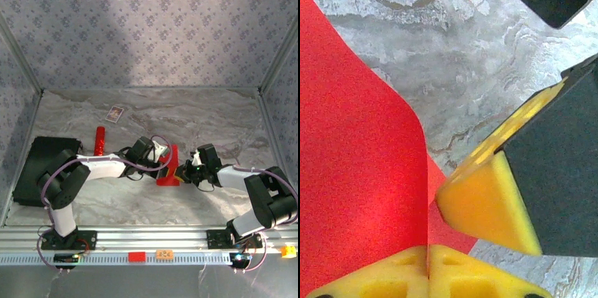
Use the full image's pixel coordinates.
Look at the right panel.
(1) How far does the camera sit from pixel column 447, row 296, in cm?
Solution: 6.4 centimeters.
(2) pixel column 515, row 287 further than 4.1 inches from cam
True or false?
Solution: False.
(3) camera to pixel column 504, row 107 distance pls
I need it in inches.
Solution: 7.4 inches.
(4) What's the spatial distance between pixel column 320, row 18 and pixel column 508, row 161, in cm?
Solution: 9.6 centimeters.
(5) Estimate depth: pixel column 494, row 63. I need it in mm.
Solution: 189 millimeters.
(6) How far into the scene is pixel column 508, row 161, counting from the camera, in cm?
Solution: 9.6 centimeters.
